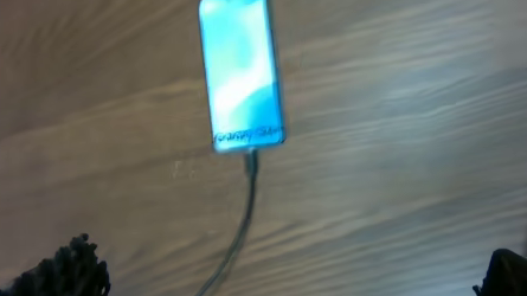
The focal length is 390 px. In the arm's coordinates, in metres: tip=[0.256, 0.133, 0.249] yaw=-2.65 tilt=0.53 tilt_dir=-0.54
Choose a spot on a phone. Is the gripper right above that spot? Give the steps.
Phone: pixel (235, 18)
Going straight down, the gripper lands at: (385, 172)
Offset right in the picture ≈ -0.143 m
Offset up in the picture ≈ 0.148 m
Picture right, in the arm's axes = (cos(yaw), sin(yaw)) = (cos(-2.65), sin(-2.65)) = (-0.882, -0.472)
Picture up, in the arm's axes = (-sin(yaw), cos(yaw)) = (0.472, -0.882)
Move = offset right × picture right + offset up × picture up = -0.143 × (-0.882, -0.472) + 0.148 × (0.472, -0.882) = (0.196, -0.063) m
Target = tip + move = (0.256, 0.133) + (0.196, -0.063) = (0.452, 0.070) m
Distance to move = √(0.196² + (-0.063)²) = 0.206 m
Lined up (within 0.02 m)? 0.206 ≥ 0.02, so no
